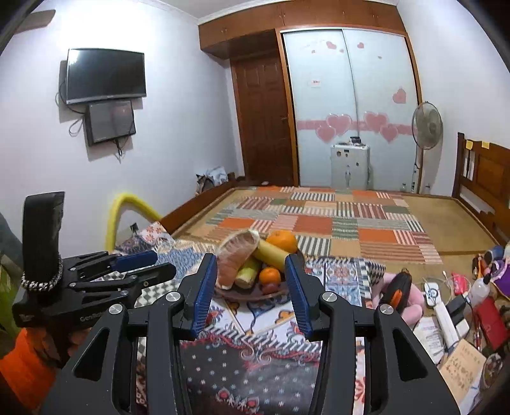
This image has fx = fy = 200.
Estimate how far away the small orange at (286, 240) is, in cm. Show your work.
Real span: about 5.8 cm
Endpoints: (271, 233), (297, 245)
Span in pixels = sqrt((297 - 271)^2 + (245 - 233)^2) = 29 px
Depth = focal length * real span / span in pixels = 200 * 5.8 / 29 = 40.0 cm
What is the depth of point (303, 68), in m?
1.658
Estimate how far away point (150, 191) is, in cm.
153.0
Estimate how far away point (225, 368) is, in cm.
19.6
